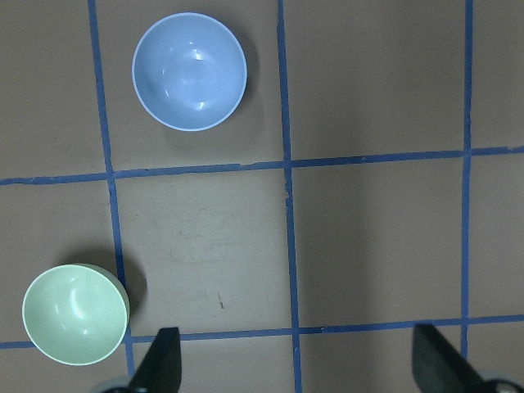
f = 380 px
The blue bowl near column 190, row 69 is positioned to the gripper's left.
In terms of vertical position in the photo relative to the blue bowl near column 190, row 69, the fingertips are further down.
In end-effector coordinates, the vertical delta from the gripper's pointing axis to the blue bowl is 18.4 centimeters up.
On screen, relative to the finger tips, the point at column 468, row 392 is lower.
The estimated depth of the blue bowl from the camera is 48.7 centimeters.
